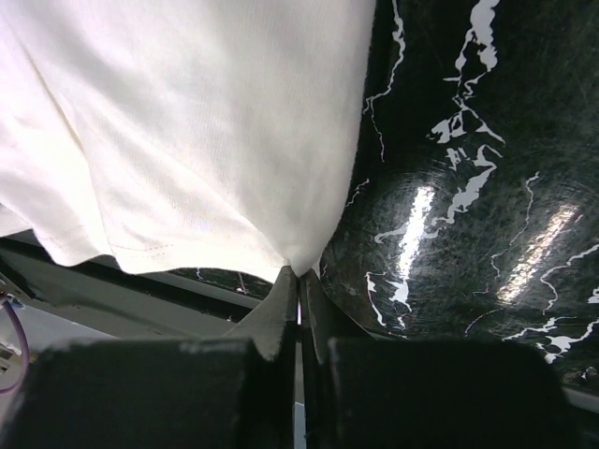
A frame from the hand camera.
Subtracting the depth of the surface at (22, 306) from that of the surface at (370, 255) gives -26.2 centimetres.
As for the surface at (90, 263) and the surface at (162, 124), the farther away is the surface at (90, 263).
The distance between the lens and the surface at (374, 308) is 17.2 centimetres.
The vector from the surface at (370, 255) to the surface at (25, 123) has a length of 14.1 centimetres.
